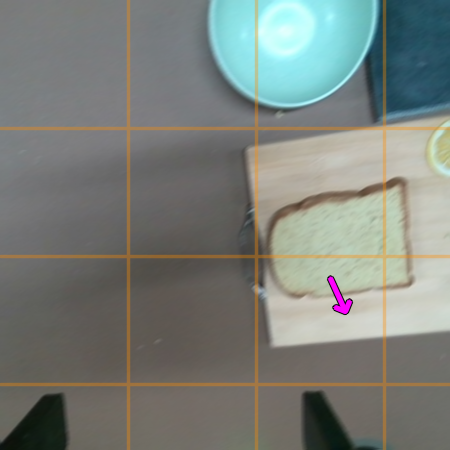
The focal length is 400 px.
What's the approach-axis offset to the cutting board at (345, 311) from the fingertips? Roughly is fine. 292 mm more.
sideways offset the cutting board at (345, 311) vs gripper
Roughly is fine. Roughly 166 mm to the right for the cutting board at (345, 311).
